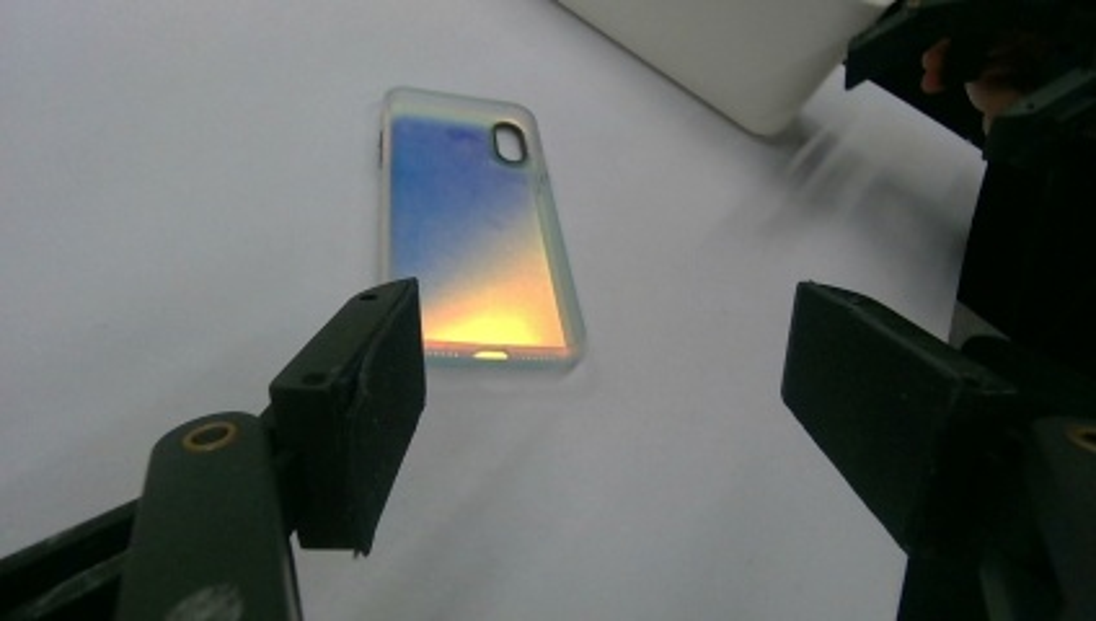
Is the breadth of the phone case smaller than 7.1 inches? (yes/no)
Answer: Yes
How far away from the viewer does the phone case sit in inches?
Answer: Approximately 9.3 inches.
